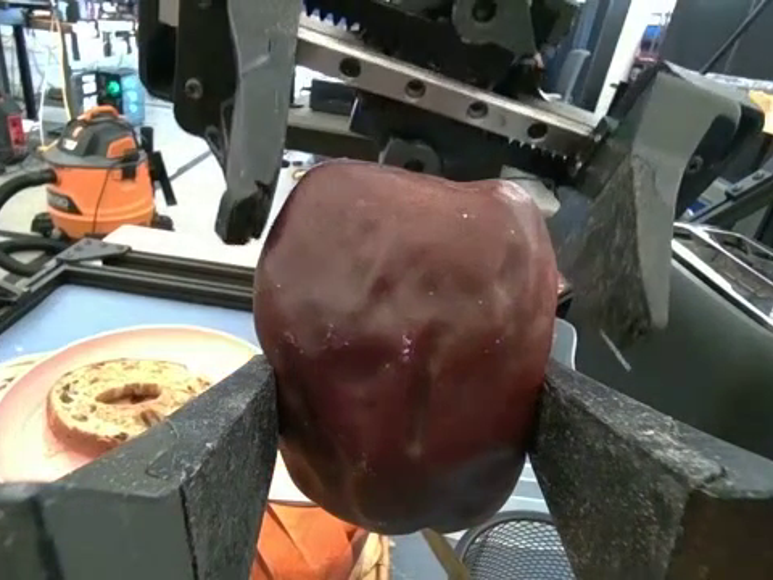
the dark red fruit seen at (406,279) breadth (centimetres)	5.2
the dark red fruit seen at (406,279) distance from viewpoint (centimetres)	8.7
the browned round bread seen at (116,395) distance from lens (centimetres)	38.0
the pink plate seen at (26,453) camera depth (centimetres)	33.6
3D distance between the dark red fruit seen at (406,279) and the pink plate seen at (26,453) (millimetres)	350
